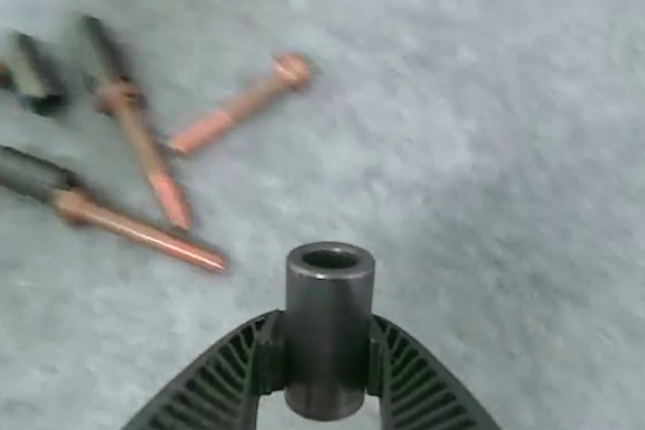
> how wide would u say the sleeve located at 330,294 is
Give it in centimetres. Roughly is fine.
The breadth of the sleeve located at 330,294 is about 2 cm.
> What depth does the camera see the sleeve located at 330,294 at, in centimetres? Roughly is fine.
The camera sees the sleeve located at 330,294 at a depth of 12 cm.
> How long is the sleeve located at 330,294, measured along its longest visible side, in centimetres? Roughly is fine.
Measured along its longest side, the sleeve located at 330,294 is about 4 cm.
